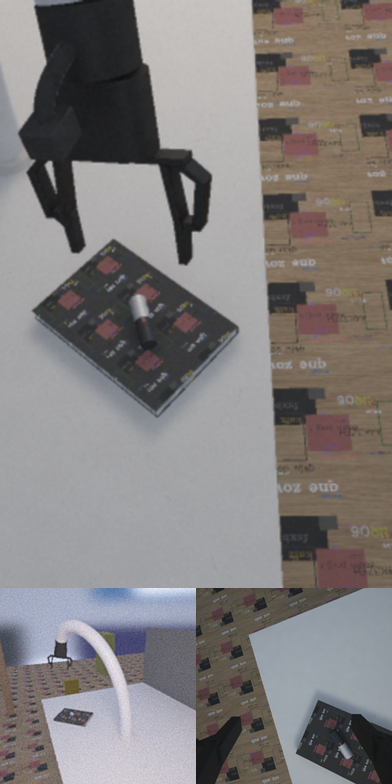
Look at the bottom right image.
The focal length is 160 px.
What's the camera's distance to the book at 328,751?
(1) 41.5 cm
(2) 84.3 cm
1

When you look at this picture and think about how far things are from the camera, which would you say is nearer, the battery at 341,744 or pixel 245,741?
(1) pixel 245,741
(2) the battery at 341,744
2

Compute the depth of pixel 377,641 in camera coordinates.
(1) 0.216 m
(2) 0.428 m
2

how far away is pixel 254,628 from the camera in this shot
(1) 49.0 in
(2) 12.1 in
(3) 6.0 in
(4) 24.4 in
1

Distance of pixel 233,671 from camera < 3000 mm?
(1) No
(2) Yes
2

